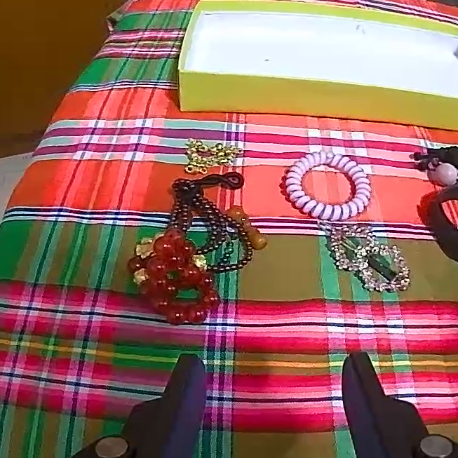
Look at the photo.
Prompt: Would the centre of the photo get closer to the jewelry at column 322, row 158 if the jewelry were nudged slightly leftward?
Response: yes

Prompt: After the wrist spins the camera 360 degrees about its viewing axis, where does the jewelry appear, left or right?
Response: right

